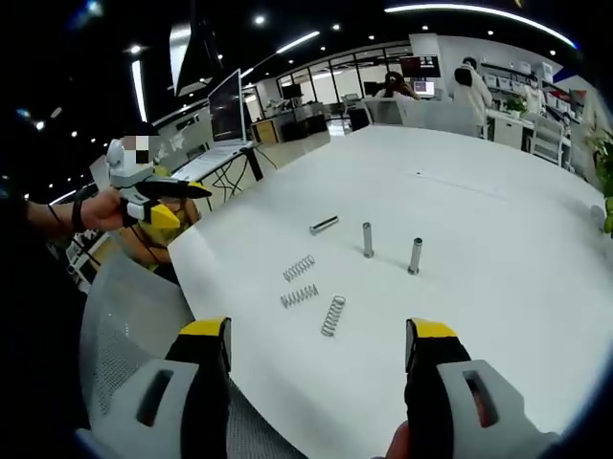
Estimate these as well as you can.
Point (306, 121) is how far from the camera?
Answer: The camera is 4.67 m from point (306, 121).
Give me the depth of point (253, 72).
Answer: 4.40 m or so.
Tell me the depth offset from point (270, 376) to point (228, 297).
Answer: Just about 0.11 m.
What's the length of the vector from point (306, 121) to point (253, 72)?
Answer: 2.52 m or so.
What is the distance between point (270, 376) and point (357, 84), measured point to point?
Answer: 6.57 m or so.
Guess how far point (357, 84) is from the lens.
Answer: Point (357, 84) sits about 4.72 m away.
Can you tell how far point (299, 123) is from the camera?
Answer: The depth is 4.62 m.
